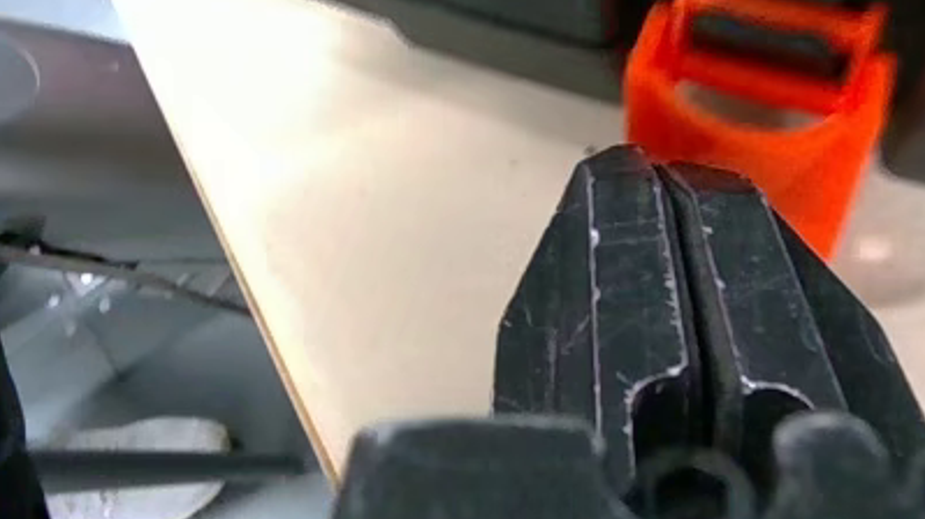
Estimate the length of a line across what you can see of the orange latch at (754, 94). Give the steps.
Physical size ≈ 2.7 cm
Endpoints: (631, 46), (877, 143)
Size in pixels = √((877 - 631)² + (143 - 46)²) = 264 px
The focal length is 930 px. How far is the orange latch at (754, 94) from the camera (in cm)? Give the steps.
Distance from the camera = focal length · physical size / size in pixels = 930 · 2.7 / 264 = 9.5 cm
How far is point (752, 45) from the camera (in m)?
0.094
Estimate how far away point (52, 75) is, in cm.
34.3
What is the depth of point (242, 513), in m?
0.891
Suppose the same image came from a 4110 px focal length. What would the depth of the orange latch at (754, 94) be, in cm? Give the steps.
Distance from the camera = focal length · physical size / size in pixels = 4110 · 2.7 / 264 = 42.0 cm
